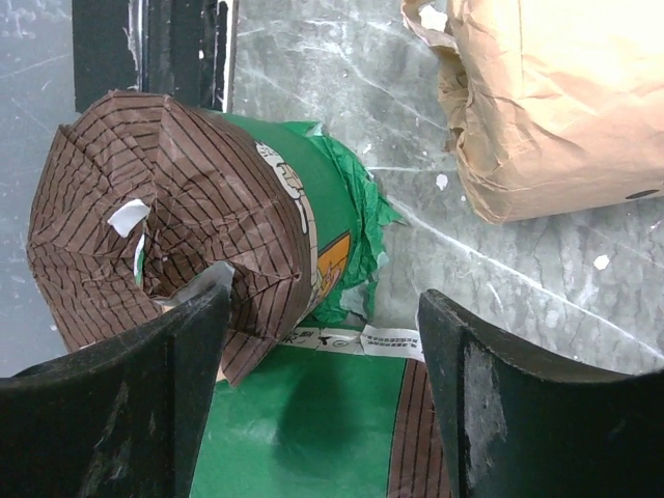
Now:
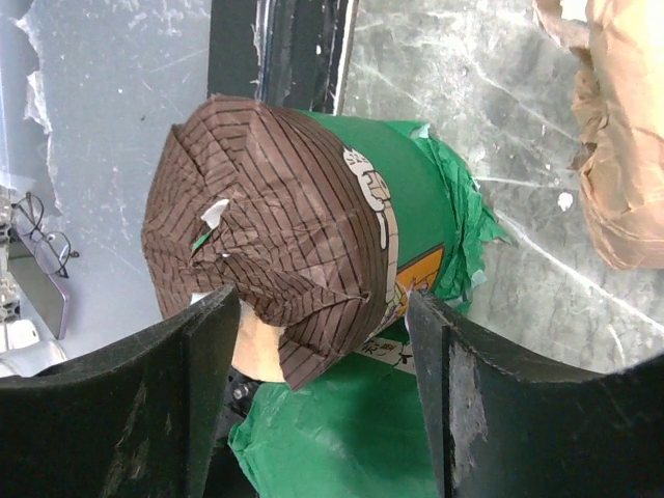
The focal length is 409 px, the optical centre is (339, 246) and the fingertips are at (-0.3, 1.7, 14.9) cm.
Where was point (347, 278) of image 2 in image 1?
[278, 260]
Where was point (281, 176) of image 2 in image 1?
[202, 170]
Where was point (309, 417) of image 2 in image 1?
[240, 413]
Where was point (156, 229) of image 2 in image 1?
[48, 241]
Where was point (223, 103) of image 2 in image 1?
[125, 99]
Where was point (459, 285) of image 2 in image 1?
[365, 269]
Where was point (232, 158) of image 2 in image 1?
[142, 156]
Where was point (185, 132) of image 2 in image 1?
[78, 131]
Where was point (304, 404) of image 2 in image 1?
[232, 402]
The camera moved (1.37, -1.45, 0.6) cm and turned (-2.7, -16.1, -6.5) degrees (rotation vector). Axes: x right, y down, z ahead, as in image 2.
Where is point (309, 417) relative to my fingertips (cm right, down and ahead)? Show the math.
Same point in image 1: (240, 413)
Lens distortion: small
Without the rotation = (240, 413) rotated by (2.7, 16.1, 6.5) degrees = (341, 381)
Shift in y = 381 - 417 = -36 px
Pixels from centre = 381 - 246 = 135 px
Depth = (focal length × move down - pixels from centre × move ahead) / shift = (409 × (-1.45) - 135 × 0.6) / (-36) = (-593.05 - 81) / (-36) = -674.05 / (-36) = 18.7 cm
Right of the camera = (x - centre x) × depth / focal length = (309 - 339) × 18.7 / 409 = -1.4 cm
Down from the camera = (y - centre y) × depth / focal length = (417 - 246) × 18.7 / 409 = 7.8 cm
From the fingertips = (right, down, depth) - fingertips = (-1.4, 7.8, 18.7) - (-0.3, 1.7, 14.9) = (-1.1, 6.1, 3.8) cm
If I closed now, would that point be between the fingertips? no
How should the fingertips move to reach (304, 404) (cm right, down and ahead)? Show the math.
Same point in image 1: (232, 402)
Lens distortion: small
Without the rotation = (232, 402) rotated by (2.7, 16.1, 6.5) degrees = (335, 369)
Shift in y = 369 - 404 = -35 px
Pixels from centre = 369 - 246 = 123 px
Depth = (focal length × move down - pixels from centre × move ahead) / shift = (409 × (-1.45) - 123 × 0.6) / (-35) = (-593.05 - 73.8) / (-35) = -666.85 / (-35) = 19.1 cm
Right of the camera = (x - centre x) × depth / focal length = (304 - 339) × 19.1 / 409 = -1.6 cm
Down from the camera = (y - centre y) × depth / focal length = (404 - 246) × 19.1 / 409 = 7.4 cm
From the fingertips = (right, down, depth) - fingertips = (-1.6, 7.4, 19.1) - (-0.3, 1.7, 14.9) = (-1.3, 5.7, 4.2) cm
If I closed now, would that point be between the fingertips? no
